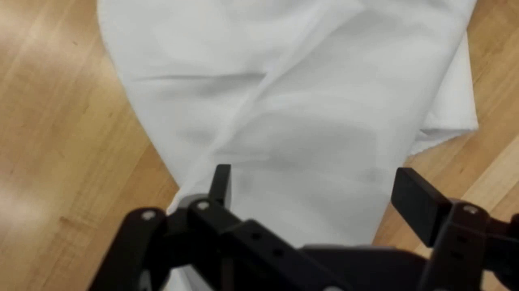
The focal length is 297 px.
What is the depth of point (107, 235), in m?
0.219
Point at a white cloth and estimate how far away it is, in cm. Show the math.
Pixel: (299, 113)
Edge pixels: (141, 122), (477, 122)
Size in pixels = 477 - 141 = 336 px
Physical size: about 20.8 cm
Distance from the camera = focal length * physical size / size in pixels = 297 * 20.8 / 336 = 18.4 cm
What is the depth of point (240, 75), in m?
0.173
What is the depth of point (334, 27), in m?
0.159
